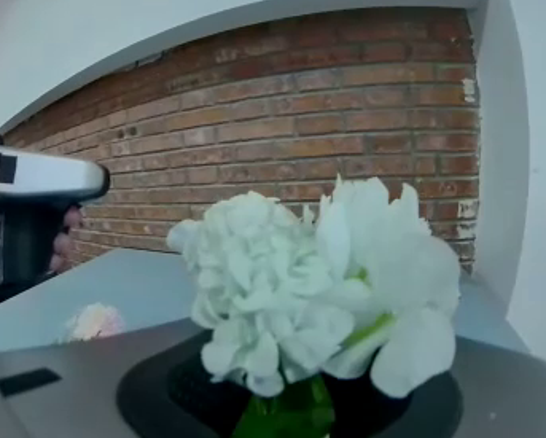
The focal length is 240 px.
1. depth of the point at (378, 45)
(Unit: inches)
~18.5 inches
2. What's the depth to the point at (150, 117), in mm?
~728 millimeters
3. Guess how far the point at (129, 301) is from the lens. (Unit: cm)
~54.3 centimeters
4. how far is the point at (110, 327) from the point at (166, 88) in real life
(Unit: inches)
~27.0 inches
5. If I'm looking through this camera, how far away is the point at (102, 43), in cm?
~56.6 centimeters
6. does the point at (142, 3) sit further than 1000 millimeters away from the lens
No
